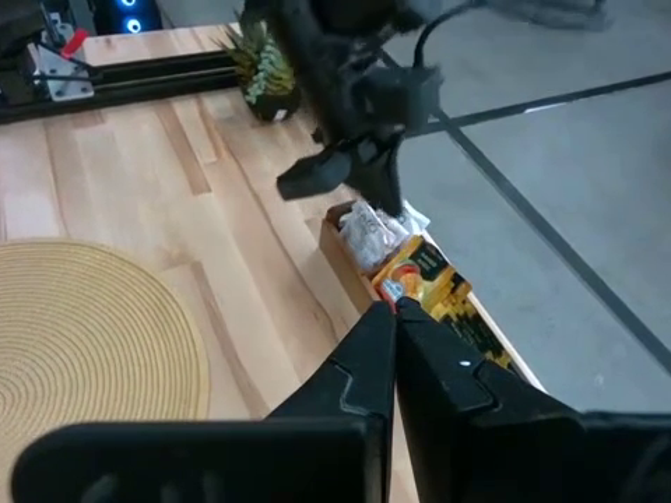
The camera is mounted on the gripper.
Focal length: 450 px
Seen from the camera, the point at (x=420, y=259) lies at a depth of 1.5 ft.
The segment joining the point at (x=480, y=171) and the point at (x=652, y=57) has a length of 6.3 ft.
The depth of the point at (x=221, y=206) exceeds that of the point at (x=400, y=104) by 0.7 ft.
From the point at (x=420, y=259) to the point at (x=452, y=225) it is 4.3 ft.
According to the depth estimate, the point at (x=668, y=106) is 8.1 ft from the camera.
